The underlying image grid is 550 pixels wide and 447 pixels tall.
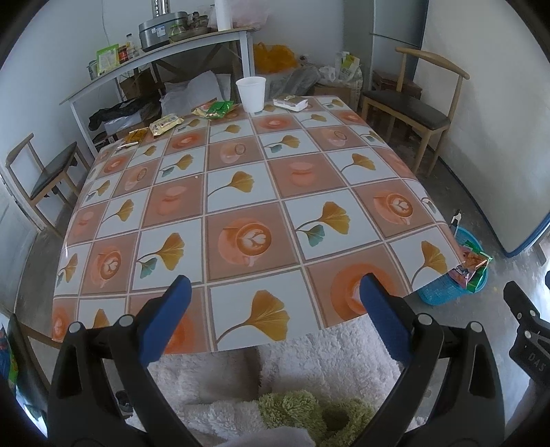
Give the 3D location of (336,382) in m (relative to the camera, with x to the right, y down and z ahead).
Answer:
(0.056, 0.152, 0.147)

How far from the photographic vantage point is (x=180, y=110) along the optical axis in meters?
1.234

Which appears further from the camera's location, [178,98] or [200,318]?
[178,98]

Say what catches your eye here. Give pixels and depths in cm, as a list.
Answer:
- patterned table (248,193): 28.8 cm
- white paper cup (252,89): 43.7 cm
- cluttered shelf table (162,55): 64.3 cm
- orange wrapper (136,136): 45.5 cm
- yellow snack bag (166,124): 45.6 cm
- white packet (290,102): 47.0 cm

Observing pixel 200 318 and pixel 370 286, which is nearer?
pixel 370 286

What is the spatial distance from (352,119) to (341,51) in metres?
1.971

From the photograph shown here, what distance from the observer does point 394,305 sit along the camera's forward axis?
7.5 cm

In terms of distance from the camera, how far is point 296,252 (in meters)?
0.223

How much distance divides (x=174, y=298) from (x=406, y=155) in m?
1.508

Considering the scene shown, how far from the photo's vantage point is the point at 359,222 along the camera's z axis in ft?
0.799

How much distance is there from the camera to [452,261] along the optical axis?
19.4 cm

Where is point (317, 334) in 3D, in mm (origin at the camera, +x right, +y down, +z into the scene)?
(39, 111, 179)

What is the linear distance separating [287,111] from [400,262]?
44.0 cm

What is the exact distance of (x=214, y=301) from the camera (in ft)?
0.616

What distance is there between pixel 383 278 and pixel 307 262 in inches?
3.29

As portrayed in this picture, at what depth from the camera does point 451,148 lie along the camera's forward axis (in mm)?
1012

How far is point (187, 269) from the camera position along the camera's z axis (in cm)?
21.2
